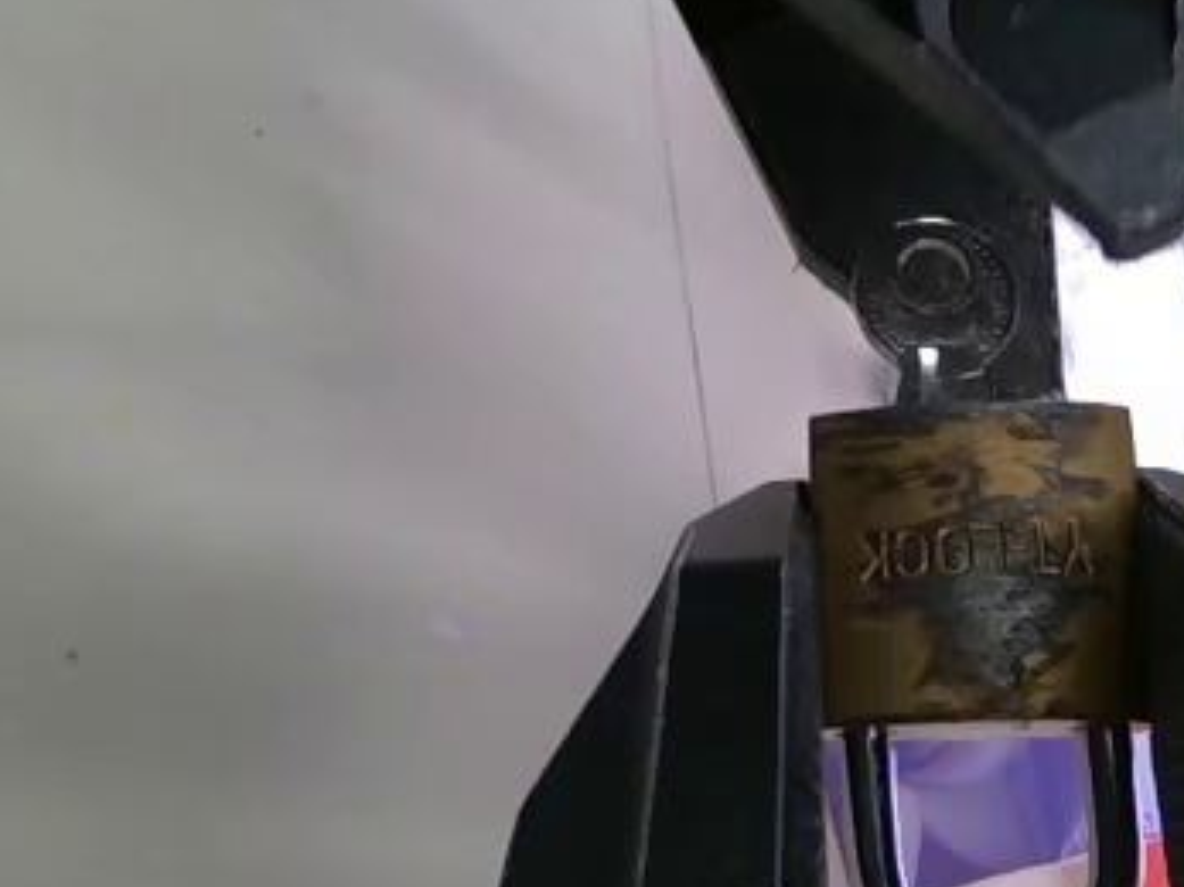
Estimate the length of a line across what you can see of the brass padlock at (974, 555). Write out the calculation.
Physical span ~ 2.2 cm
Edges: (974, 404), (974, 721)
Apparent span = 721 - 404 = 317 px
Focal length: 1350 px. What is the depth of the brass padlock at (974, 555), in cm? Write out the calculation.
Depth = focal length * physical span / apparent span = 1350 * 2.2 / 317 = 9.4 cm
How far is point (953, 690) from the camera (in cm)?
9.3
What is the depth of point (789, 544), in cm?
8.6
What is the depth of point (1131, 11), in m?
0.09
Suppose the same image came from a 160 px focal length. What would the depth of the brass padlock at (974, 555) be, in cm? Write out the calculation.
Depth = focal length * physical span / apparent span = 160 * 2.2 / 317 = 1.1 cm
